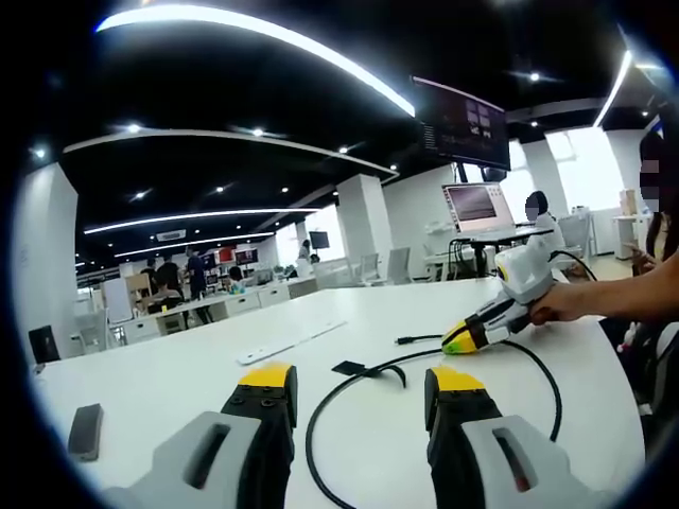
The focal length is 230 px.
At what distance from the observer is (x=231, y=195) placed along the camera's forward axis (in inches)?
167.02

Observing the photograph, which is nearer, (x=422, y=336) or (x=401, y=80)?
(x=422, y=336)

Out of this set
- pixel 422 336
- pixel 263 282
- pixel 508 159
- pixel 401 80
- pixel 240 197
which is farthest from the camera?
pixel 240 197

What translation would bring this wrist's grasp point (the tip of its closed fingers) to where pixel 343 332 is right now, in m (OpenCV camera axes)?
(-0.031, 0.113, 0.378)

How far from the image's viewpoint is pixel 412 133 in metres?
3.47

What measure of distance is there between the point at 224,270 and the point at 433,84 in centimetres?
640.7

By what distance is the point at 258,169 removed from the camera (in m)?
3.65

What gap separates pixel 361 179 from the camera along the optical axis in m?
4.43

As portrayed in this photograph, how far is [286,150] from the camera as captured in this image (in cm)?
335.9

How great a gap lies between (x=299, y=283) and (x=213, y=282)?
9.006ft

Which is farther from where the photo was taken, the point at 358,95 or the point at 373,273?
the point at 373,273

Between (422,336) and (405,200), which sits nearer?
(422,336)

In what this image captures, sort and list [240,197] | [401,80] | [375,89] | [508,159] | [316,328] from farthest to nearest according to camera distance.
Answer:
[240,197] > [401,80] > [375,89] > [508,159] > [316,328]

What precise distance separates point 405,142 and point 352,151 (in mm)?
1030

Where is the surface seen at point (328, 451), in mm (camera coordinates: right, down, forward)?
(-27, 175, 151)

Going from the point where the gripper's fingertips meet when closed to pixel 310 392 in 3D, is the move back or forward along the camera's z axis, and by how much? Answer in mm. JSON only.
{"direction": "forward", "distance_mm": 138}

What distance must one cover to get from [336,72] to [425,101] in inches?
79.03

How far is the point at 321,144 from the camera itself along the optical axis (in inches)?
131.97

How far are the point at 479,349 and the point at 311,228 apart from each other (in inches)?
233.82

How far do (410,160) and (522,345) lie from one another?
16.251ft

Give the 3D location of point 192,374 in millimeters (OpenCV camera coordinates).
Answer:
(-333, 228, 317)

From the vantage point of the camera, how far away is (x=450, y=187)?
2.802 ft

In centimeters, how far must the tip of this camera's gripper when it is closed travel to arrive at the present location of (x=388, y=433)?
12.5

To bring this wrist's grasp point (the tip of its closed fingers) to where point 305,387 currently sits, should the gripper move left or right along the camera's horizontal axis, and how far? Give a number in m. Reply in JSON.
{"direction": "left", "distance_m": 0.073}

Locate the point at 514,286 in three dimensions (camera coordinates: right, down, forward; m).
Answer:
(0.195, 0.031, 0.229)

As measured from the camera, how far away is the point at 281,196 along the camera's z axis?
203.22 inches

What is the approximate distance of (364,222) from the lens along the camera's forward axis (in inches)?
175.12
